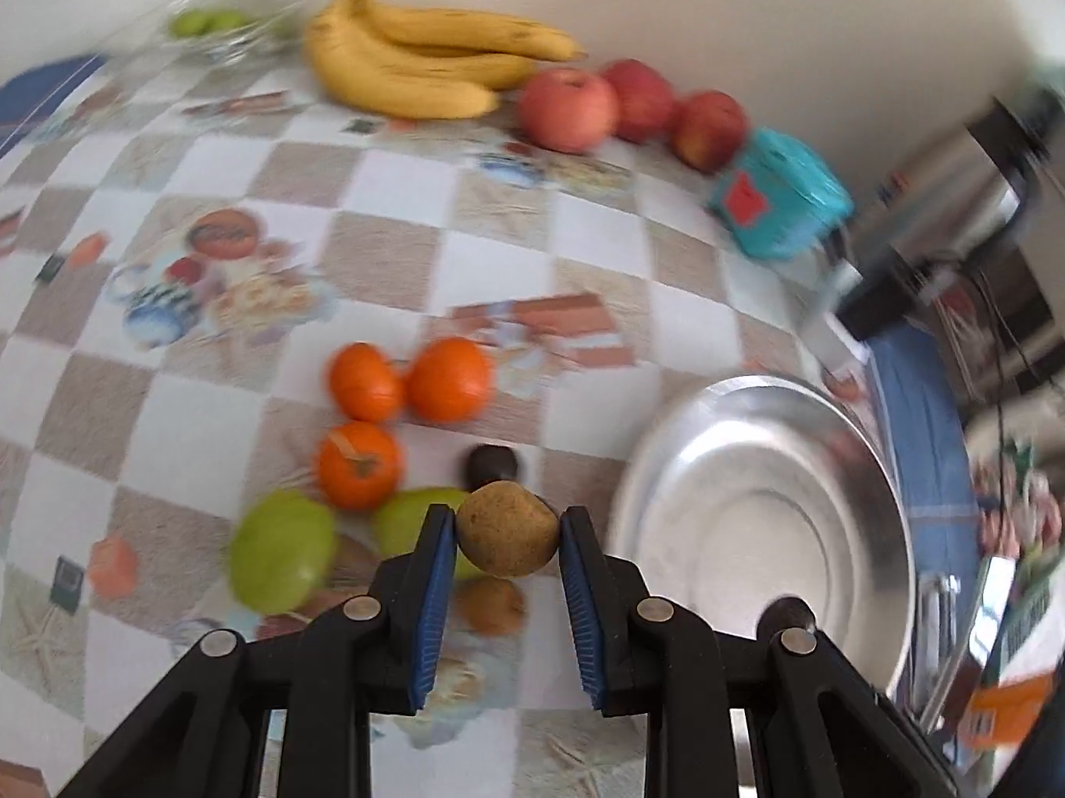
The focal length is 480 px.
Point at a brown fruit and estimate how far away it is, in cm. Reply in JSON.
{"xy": [507, 530], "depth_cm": 11.3}
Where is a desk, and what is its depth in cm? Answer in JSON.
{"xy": [385, 280], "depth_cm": 24.5}
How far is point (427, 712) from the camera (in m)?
0.16
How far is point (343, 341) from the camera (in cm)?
22.6
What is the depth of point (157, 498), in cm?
17.1
